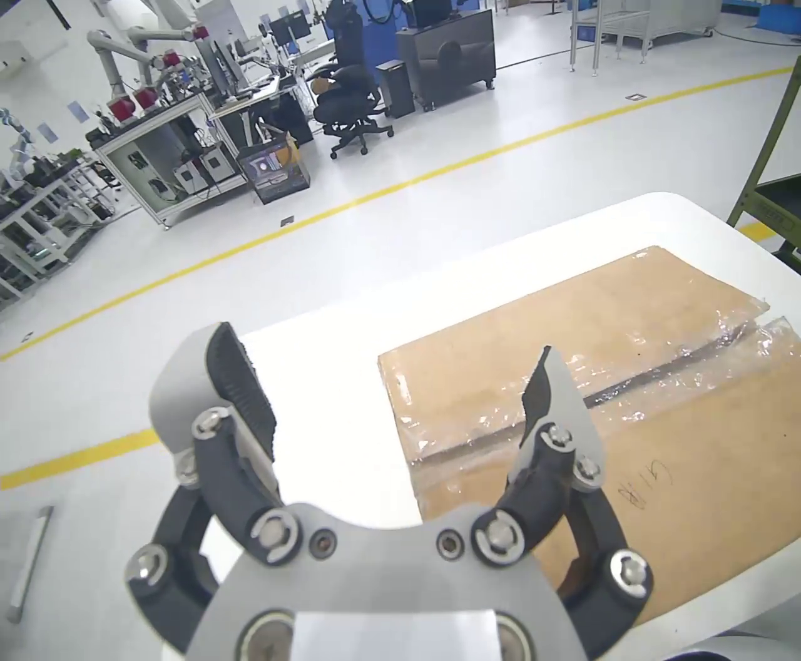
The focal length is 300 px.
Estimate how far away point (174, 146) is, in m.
2.798
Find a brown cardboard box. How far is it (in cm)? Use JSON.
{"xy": [625, 400], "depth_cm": 21.3}
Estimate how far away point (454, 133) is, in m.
2.517
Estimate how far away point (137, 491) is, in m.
1.197
